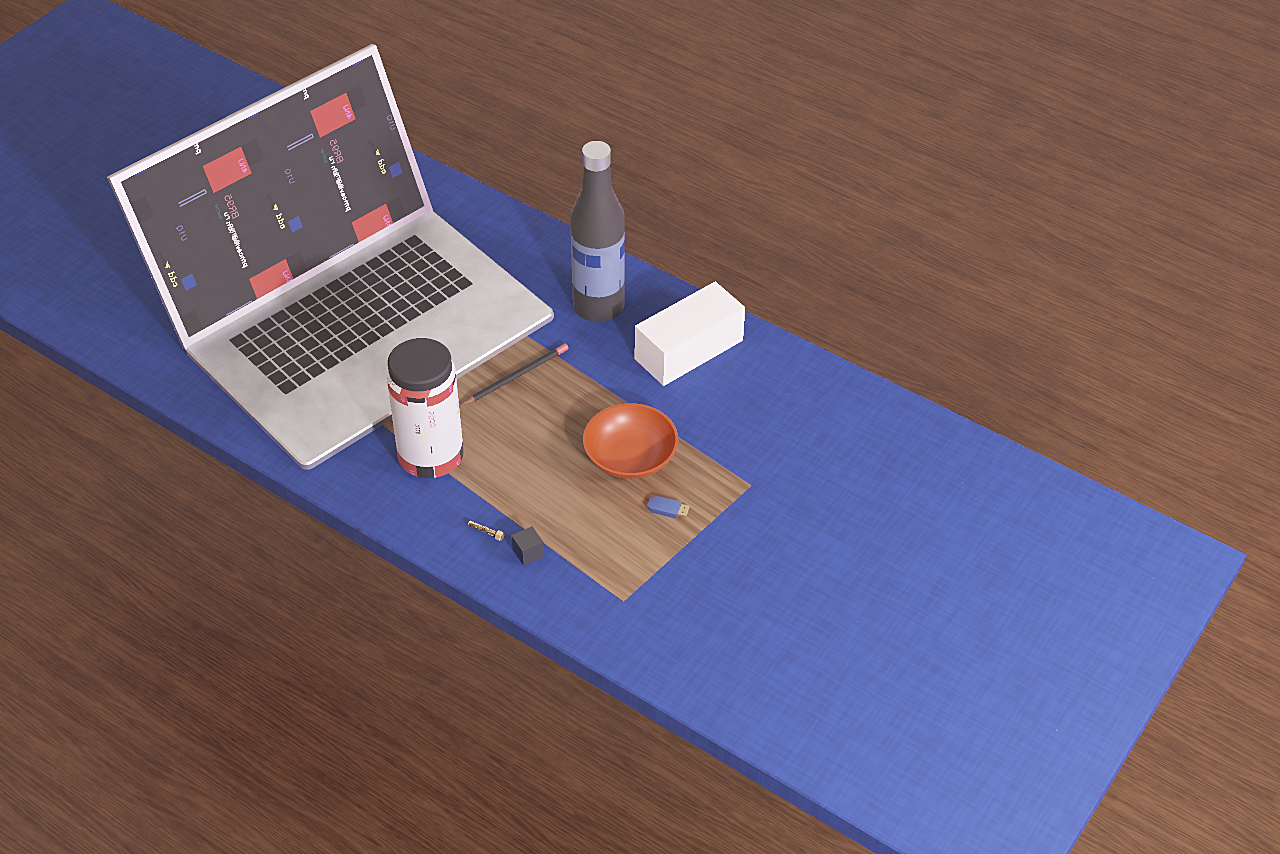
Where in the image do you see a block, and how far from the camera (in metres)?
(528, 545), 1.882 metres

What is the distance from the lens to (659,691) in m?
1.796

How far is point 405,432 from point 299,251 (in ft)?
1.111

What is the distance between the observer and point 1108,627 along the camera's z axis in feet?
6.066

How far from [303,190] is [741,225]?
3.789 ft

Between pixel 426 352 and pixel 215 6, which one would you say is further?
pixel 215 6

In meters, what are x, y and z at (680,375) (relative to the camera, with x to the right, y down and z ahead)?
(0.045, -0.058, 2.071)

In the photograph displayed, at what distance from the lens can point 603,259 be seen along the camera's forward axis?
205.4cm

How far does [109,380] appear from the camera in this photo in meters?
2.063

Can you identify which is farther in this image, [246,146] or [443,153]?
[443,153]

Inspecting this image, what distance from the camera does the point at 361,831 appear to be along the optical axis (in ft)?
7.765

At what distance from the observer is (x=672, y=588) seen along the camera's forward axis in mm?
1877

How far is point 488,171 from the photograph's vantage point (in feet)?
10.545

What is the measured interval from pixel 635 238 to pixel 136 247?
1082 millimetres

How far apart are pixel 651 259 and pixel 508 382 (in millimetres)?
1048

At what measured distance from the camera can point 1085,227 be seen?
10.265 feet

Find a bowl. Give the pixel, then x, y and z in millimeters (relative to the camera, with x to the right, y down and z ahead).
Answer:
(630, 440), at (-10, 15, 2002)

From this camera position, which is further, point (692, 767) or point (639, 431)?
point (692, 767)

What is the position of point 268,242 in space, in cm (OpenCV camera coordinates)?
(-42.4, -21.1, 210.8)
